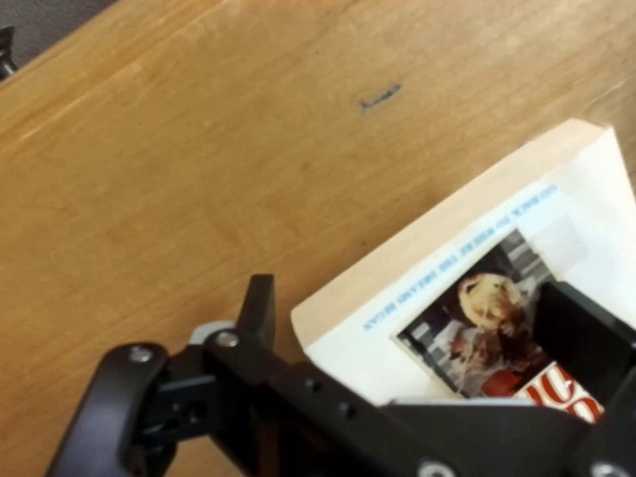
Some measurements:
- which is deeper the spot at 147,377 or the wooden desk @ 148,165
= wooden desk @ 148,165
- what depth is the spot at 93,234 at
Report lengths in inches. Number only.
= 6.1
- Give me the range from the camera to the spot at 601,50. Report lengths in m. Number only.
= 0.174
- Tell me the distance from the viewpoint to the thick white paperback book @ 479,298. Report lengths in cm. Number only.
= 15.3
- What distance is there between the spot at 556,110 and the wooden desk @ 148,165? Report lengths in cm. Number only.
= 14.5
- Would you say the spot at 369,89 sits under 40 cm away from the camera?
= yes
